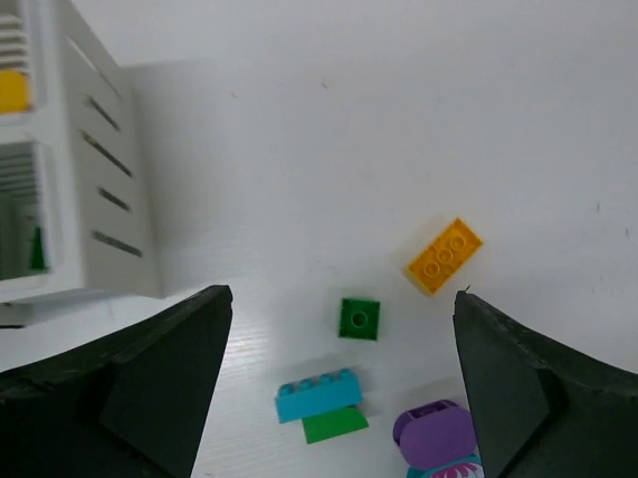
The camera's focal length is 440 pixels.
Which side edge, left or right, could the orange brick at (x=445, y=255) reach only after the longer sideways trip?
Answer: left
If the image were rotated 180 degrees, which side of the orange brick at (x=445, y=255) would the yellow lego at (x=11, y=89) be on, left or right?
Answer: right
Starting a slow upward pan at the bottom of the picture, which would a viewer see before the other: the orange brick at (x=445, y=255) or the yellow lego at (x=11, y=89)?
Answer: the orange brick
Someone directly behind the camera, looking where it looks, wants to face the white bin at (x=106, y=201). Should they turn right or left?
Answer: left
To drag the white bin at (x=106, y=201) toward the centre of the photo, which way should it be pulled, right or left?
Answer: right
